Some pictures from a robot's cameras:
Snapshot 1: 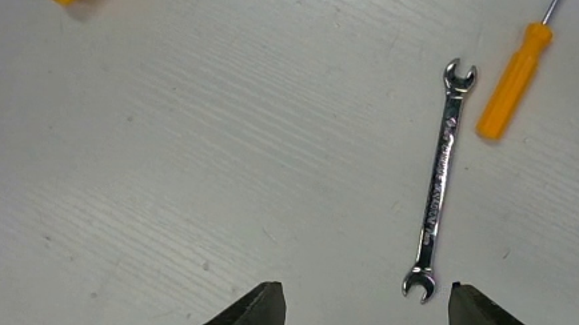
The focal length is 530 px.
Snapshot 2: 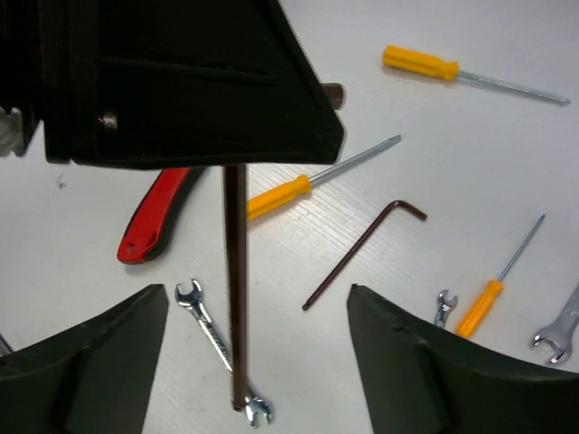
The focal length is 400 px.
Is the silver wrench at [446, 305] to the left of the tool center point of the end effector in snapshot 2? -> no
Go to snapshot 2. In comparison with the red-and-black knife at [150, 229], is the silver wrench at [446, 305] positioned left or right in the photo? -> right
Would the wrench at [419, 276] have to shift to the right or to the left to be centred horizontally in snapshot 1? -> left
